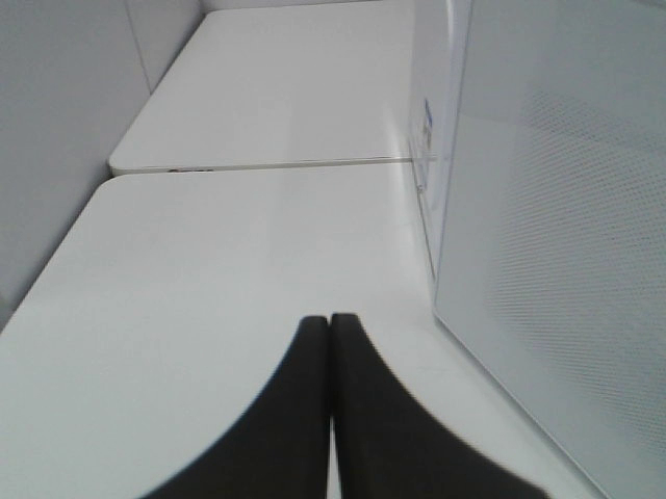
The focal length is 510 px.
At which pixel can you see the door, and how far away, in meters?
[563,260], 0.247 meters

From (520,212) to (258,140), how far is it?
415 millimetres

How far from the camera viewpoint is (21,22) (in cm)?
45.4

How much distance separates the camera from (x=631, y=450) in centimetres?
25.1

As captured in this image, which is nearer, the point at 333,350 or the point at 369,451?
the point at 369,451

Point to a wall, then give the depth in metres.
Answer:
[63, 125], 0.514 metres

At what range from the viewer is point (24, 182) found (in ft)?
1.491

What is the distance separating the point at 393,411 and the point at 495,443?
0.271 meters

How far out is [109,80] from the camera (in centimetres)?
60.8

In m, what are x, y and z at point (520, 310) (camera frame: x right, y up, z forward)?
(0.106, -0.047, 0.289)

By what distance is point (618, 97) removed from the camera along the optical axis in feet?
0.637

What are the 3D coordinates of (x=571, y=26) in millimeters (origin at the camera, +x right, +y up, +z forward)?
(93, 78, 201)

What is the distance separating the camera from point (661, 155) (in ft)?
0.615

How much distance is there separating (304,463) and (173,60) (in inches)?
34.02

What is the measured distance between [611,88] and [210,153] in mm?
481

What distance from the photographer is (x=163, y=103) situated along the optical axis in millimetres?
716

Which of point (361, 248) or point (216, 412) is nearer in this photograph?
point (216, 412)

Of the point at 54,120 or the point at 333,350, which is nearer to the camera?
the point at 333,350

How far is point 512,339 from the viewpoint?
0.305m
